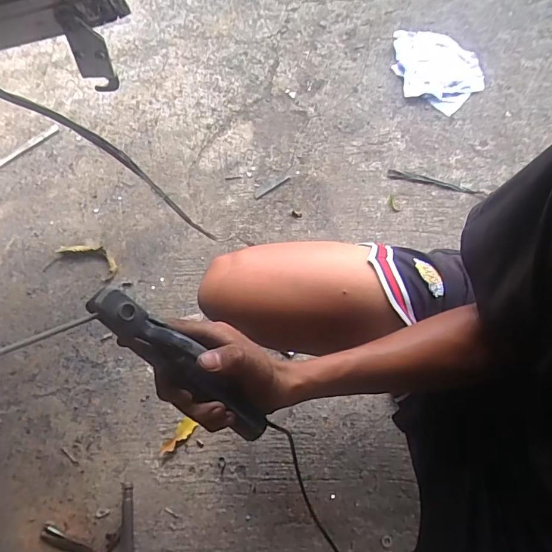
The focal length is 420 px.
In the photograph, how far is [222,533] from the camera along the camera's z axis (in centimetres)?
75.5

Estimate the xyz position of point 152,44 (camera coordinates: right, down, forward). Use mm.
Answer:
(-319, -598, 1090)

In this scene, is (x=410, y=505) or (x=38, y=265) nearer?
(x=410, y=505)

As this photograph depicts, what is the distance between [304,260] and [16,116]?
37.13 inches

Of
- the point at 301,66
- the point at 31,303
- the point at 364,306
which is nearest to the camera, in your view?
the point at 364,306

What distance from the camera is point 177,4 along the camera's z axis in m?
1.124

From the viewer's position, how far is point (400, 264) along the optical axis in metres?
0.513

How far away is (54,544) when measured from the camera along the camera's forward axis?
0.784 metres

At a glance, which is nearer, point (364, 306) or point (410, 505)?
point (364, 306)

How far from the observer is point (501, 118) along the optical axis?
892mm

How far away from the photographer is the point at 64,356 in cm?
88.1

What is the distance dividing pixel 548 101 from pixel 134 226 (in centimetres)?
92.8

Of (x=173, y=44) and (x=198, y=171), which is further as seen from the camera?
(x=173, y=44)

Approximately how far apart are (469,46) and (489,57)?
0.170ft

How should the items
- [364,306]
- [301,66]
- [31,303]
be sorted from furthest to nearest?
[301,66] → [31,303] → [364,306]

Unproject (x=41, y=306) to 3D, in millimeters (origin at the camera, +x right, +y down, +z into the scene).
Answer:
(-508, 66, 917)

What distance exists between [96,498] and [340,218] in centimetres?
72.8

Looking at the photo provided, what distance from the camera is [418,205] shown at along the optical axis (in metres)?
0.872

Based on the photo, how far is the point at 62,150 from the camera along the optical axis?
1.033m

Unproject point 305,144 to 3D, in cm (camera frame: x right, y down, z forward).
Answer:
(6.7, -29.8, 96.0)

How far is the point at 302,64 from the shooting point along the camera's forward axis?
1030 millimetres

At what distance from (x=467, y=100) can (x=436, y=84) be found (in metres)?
0.074

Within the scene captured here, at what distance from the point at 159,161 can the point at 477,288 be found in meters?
0.806
